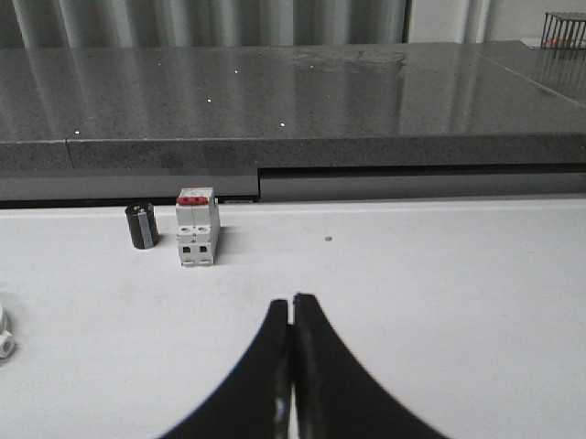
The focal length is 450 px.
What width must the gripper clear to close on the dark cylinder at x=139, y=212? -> 1.1 in
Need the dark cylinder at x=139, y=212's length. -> 2.0 in
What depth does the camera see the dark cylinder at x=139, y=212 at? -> 19.2 in
